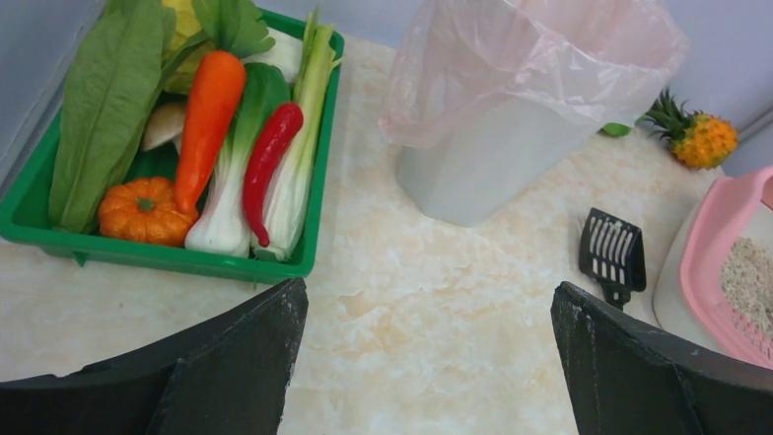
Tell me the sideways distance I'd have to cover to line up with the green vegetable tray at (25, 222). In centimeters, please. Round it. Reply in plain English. 33 centimetres to the left, more or less.
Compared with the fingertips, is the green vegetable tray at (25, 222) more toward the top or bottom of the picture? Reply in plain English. The green vegetable tray at (25, 222) is closer to the top edge than the fingertips.
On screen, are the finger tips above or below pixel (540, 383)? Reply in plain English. In the camera image, the finger tips are above pixel (540, 383).
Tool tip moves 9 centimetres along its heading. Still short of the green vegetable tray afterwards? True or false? true
